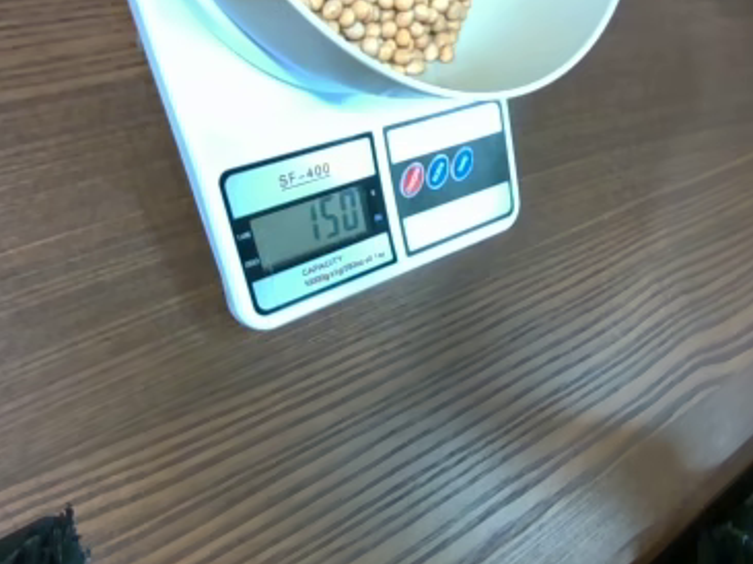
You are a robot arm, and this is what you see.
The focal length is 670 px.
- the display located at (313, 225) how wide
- 2.0 centimetres
